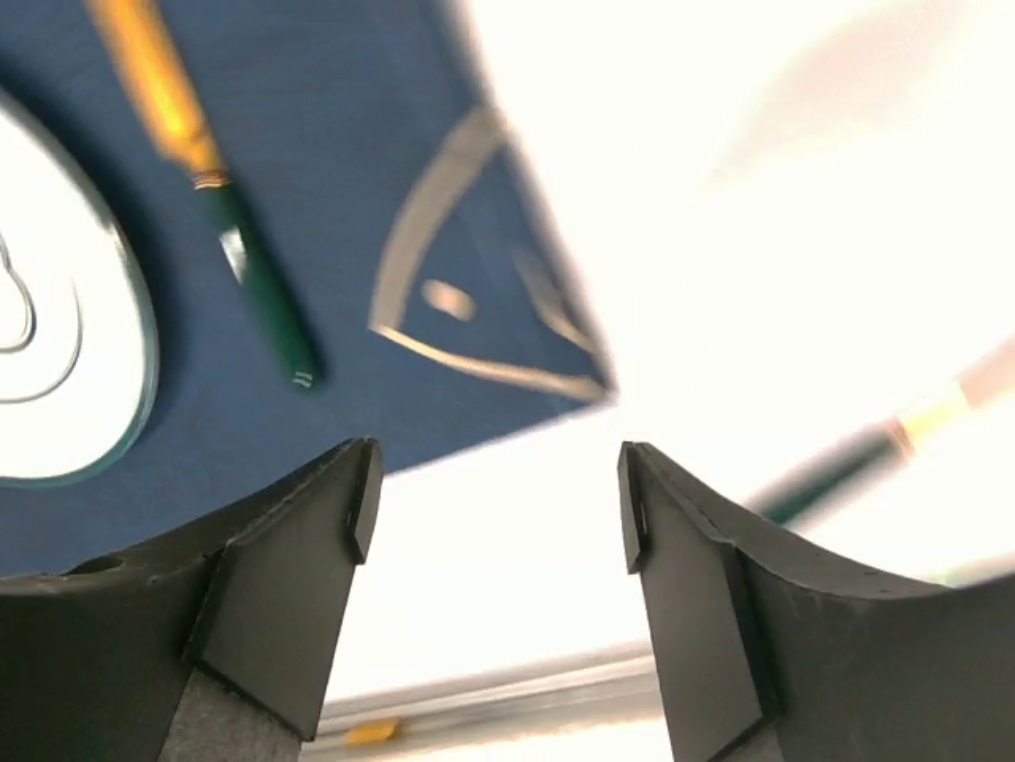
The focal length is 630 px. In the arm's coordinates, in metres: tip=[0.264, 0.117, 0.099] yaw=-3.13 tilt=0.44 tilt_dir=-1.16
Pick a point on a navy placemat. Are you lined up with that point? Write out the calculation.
Navy placemat: pixel (343, 103)
Where the gripper would land: (550, 325)
Offset right in the picture ≈ -0.068 m
Offset up in the picture ≈ 0.073 m
Picture right, in the arm's axes = (cos(yaw), sin(yaw)) = (cos(-3.13), sin(-3.13)) = (-1.000, -0.012)
Picture up, in the arm's axes = (-sin(yaw), cos(yaw)) = (0.012, -1.000)
Move = offset right * picture right + offset up * picture up = -0.068 * (-1.000, -0.012) + 0.073 * (0.012, -1.000) = (0.069, -0.072) m
Target = tip + move = (0.264, 0.117) + (0.069, -0.072) = (0.333, 0.045) m
Length of the move = sqrt(0.069^2 + (-0.072)^2) = 0.100 m
Lined up (within 0.02 m)? 0.100 >= 0.02, so no
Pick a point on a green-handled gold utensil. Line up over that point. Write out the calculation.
Green-handled gold utensil: pixel (135, 35)
Where the gripper would land: (550, 325)
Offset right in the picture ≈ -0.136 m
Offset up in the picture ≈ 0.094 m
Picture right, in the arm's axes = (cos(yaw), sin(yaw)) = (cos(-3.13), sin(-3.13)) = (-1.000, -0.012)
Picture up, in the arm's axes = (-sin(yaw), cos(yaw)) = (0.012, -1.000)
Move = offset right * picture right + offset up * picture up = -0.136 * (-1.000, -0.012) + 0.094 * (0.012, -1.000) = (0.137, -0.092) m
Target = tip + move = (0.264, 0.117) + (0.137, -0.092) = (0.401, 0.025) m
Length of the move = sqrt(0.137^2 + (-0.092)^2) = 0.165 m
Lined up to begin with (within 0.02 m)? 0.165 >= 0.02, so no
